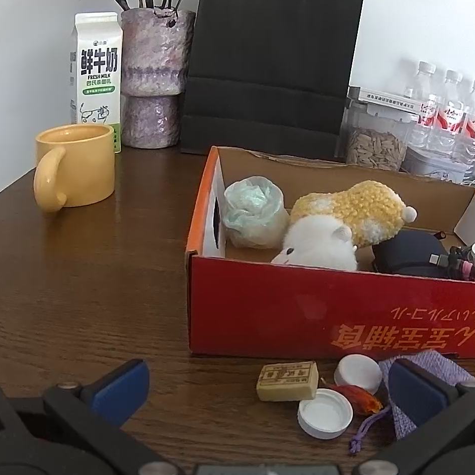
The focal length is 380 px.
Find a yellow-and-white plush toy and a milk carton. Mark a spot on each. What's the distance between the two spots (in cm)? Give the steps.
Yellow-and-white plush toy: at (373, 211), depth: about 29.8 cm
Milk carton: at (96, 32), depth: about 43.1 cm
Difference in the image plane: about 45.5 cm
Depth difference = 43.1 - 29.8 = 13.3 cm
Distance = sqrt(difference in the image plane^2 + depth difference^2) = sqrt(45.5^2 + 13.3^2) = 47.4 cm
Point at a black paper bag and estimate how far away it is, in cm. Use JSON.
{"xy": [272, 48], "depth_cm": 50.7}
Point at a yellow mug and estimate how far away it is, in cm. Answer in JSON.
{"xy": [74, 173], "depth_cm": 35.2}
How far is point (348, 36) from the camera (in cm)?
48.9
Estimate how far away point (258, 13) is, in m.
0.480
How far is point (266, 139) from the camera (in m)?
0.579
